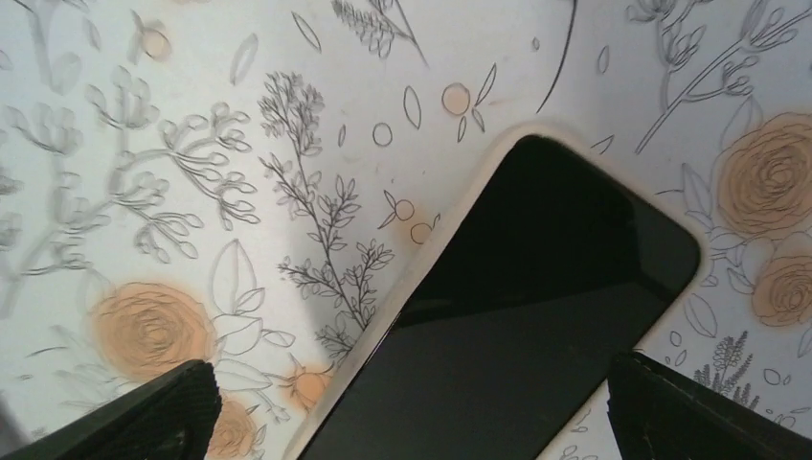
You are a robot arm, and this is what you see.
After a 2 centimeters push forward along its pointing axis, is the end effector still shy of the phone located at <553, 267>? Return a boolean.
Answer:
true
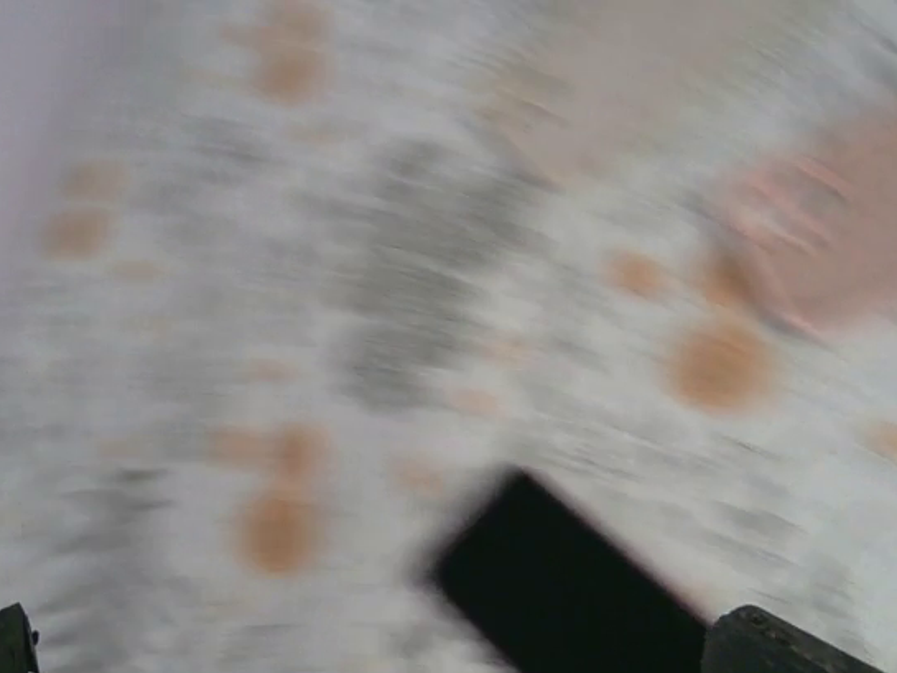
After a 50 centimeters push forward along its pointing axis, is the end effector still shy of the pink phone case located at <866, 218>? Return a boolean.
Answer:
false
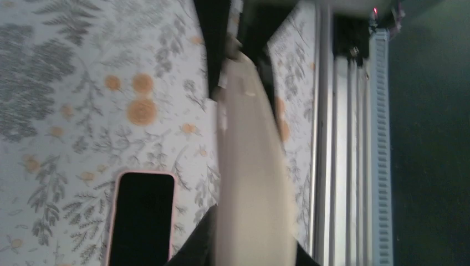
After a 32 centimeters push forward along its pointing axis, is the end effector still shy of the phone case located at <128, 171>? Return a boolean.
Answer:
false
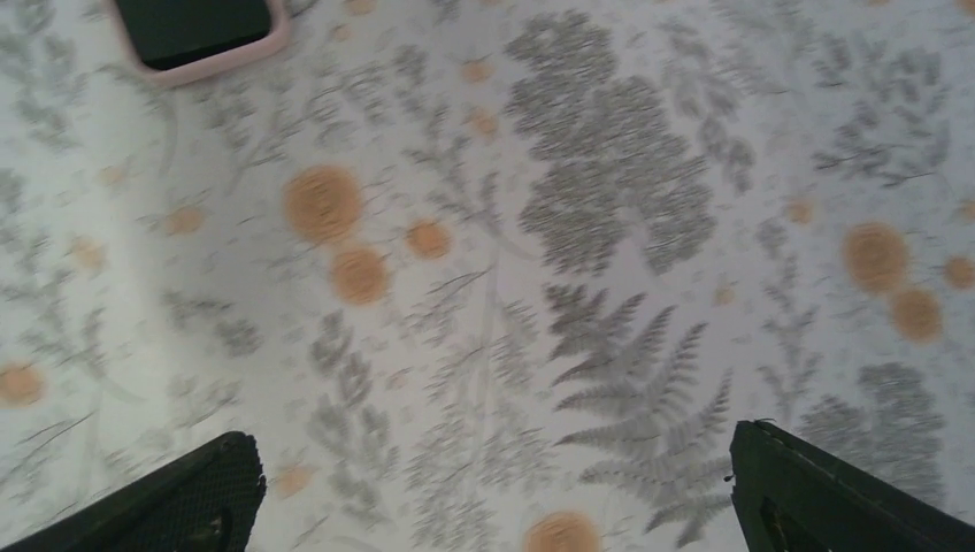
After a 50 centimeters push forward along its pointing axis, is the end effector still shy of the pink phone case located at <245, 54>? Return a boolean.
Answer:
false
